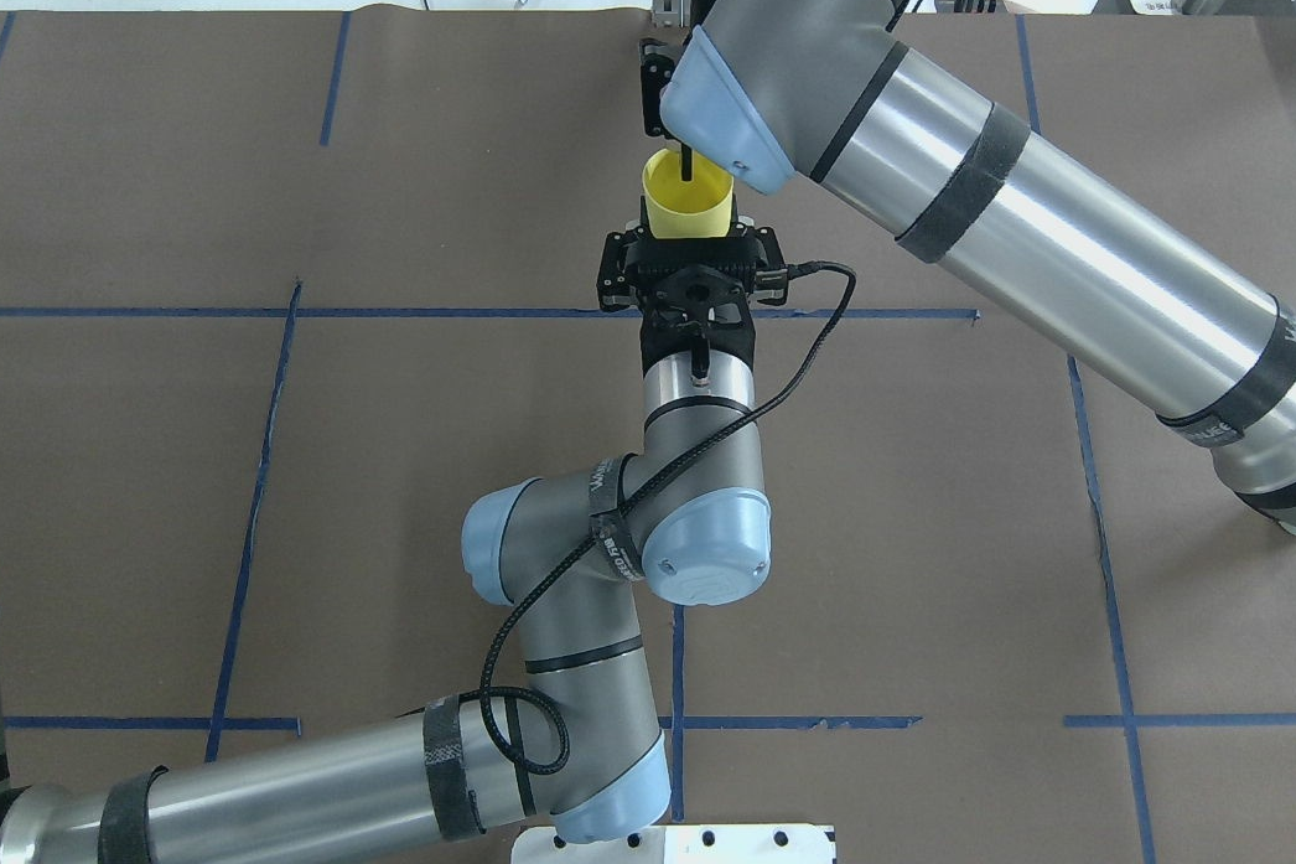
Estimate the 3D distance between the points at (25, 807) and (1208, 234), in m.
1.104
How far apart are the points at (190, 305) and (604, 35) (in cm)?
54.8
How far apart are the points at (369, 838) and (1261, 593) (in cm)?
77.3
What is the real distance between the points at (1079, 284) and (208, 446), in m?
0.797
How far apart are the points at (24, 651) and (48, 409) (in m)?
0.235
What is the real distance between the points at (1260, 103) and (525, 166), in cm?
84.2
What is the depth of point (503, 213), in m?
0.939
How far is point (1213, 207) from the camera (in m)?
0.944
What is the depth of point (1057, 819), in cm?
73.3
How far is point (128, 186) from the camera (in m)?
0.942
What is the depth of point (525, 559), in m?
0.533
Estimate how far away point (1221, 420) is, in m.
0.413
